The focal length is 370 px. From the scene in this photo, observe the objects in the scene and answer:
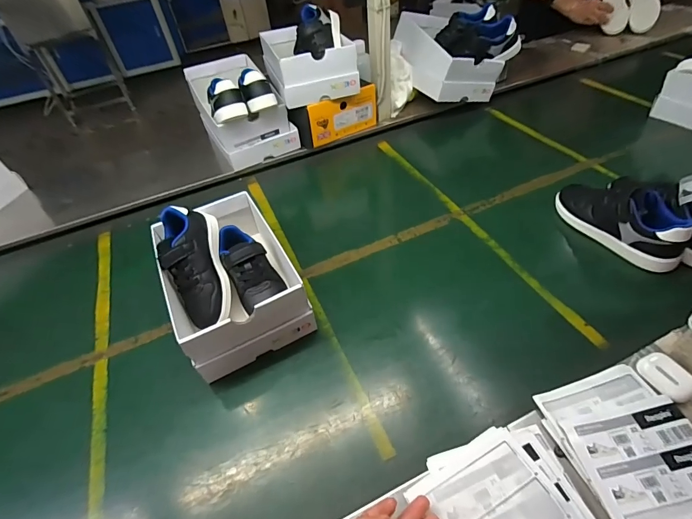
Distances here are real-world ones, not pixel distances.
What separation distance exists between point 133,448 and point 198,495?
0.124 m

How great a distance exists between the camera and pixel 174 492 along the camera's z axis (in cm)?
45.4

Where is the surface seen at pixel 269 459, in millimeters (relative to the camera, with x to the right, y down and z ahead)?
(-97, 252, 470)

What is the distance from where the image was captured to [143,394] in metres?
0.553

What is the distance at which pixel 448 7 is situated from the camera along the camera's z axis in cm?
180.9

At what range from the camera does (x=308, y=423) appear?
0.497 m

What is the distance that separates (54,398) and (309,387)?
390 millimetres

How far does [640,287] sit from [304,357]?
57.7 cm

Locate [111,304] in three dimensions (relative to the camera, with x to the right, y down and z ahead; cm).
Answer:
(-43.2, 8.3, 68.4)

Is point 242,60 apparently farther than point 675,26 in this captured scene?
No

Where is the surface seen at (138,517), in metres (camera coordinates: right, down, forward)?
(-0.245, 0.305, 0.439)

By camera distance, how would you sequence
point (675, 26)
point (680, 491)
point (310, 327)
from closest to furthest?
1. point (680, 491)
2. point (310, 327)
3. point (675, 26)

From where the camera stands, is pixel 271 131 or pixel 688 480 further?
pixel 271 131

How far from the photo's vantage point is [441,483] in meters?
0.405

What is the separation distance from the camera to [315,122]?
91.4 centimetres

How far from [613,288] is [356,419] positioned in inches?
20.21

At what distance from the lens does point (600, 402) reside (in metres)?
0.454

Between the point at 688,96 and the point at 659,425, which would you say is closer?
the point at 659,425

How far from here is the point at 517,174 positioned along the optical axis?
3.582 ft

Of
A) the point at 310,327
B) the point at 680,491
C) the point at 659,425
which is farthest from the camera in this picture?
the point at 310,327

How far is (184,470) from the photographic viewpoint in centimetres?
47.2

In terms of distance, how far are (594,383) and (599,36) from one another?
1416 mm

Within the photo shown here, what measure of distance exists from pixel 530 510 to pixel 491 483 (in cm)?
4.1
